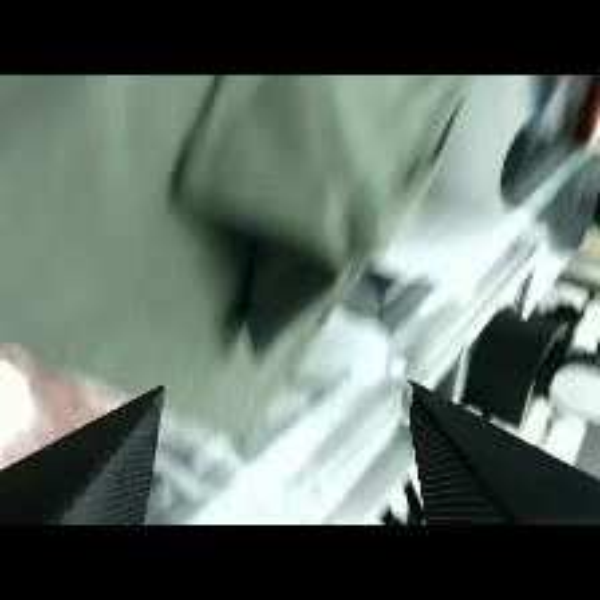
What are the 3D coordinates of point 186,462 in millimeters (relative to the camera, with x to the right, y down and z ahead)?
(-52, 85, 360)

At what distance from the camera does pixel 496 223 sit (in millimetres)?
674

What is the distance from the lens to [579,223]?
1015 millimetres

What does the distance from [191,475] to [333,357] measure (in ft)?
0.474

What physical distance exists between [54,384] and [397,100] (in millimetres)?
251

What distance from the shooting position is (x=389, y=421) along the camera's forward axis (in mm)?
587

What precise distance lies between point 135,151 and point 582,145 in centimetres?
73.6

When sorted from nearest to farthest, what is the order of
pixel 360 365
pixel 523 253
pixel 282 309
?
1. pixel 282 309
2. pixel 360 365
3. pixel 523 253

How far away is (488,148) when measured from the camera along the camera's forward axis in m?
0.570

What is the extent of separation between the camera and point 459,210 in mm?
583

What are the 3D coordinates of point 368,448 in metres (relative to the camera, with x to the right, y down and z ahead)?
(0.078, 0.121, 0.566)

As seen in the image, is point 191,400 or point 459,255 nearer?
point 191,400

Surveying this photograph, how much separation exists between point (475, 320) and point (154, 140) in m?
0.517

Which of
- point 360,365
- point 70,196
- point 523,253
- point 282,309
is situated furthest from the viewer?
point 523,253

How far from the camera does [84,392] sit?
26.9 centimetres

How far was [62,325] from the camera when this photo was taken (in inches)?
9.55

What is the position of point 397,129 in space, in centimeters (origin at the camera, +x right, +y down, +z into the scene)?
(7.1, -11.0, 39.0)

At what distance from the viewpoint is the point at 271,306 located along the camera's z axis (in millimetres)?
335

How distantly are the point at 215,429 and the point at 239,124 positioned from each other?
18.0 cm

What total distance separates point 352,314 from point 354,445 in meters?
0.147

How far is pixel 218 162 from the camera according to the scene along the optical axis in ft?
0.895

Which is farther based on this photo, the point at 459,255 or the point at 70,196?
the point at 459,255
